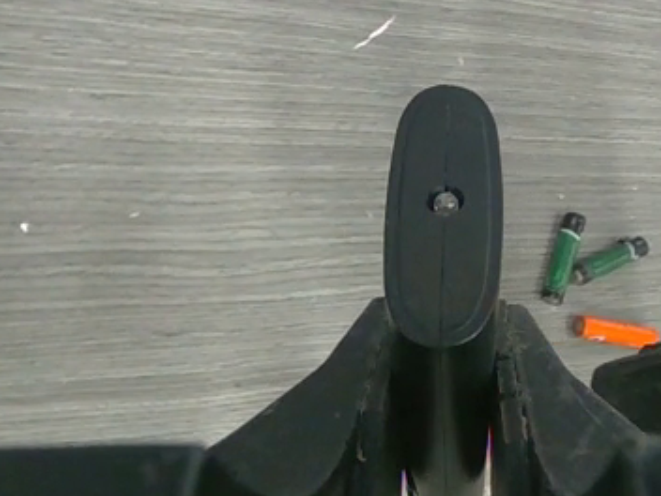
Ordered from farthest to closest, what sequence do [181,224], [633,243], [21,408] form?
[633,243], [181,224], [21,408]

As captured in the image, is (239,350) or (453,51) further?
(453,51)

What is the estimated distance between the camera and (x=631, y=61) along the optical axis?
395 millimetres

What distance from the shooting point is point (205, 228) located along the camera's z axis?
32.1 centimetres

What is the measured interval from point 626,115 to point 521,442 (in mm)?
338

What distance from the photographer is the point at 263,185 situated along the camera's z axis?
0.33 metres

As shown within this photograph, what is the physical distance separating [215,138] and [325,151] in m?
0.04

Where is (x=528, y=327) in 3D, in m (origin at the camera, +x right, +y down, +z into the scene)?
(0.032, 0.013, 0.126)

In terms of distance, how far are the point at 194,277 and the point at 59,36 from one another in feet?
0.33

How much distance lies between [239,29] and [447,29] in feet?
0.31

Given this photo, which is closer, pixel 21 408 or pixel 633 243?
pixel 21 408

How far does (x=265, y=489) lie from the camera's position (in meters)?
0.07

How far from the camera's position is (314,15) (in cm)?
34.5

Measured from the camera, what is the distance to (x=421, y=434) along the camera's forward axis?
11.1cm

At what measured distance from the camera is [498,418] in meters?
0.11

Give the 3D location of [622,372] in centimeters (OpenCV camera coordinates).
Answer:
(10.5, 4.5, 28.2)

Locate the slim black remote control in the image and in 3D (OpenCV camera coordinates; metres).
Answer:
(444, 213), at (0.014, -0.004, 0.100)

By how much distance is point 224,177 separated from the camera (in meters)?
0.33
